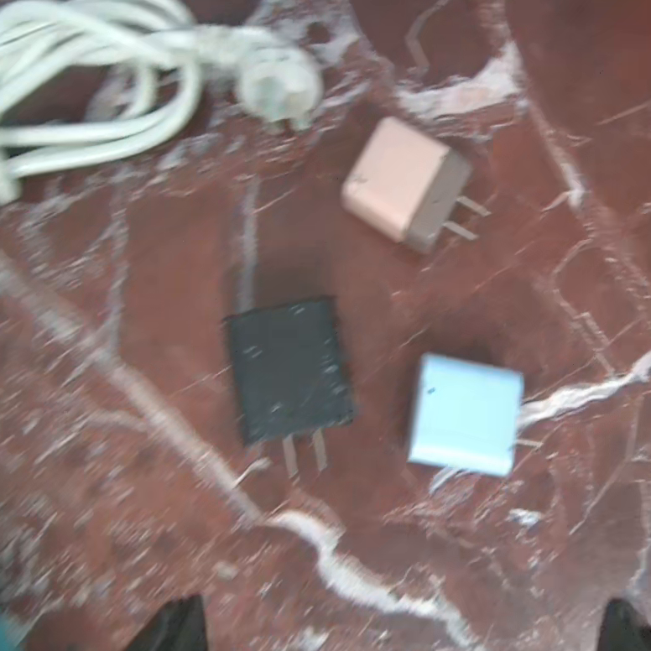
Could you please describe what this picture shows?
Three charger plugs in pink, black and pale blue lie on a reddish-brown marbled surface, with a coiled white cable at the upper left and dark gripper tips at the bottom edge.
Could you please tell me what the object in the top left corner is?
A coiled white cable
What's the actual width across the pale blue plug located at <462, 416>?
4.5 cm
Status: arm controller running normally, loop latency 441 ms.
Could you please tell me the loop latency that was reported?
The reported loop latency is 441 ms.
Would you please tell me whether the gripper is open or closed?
It is open.
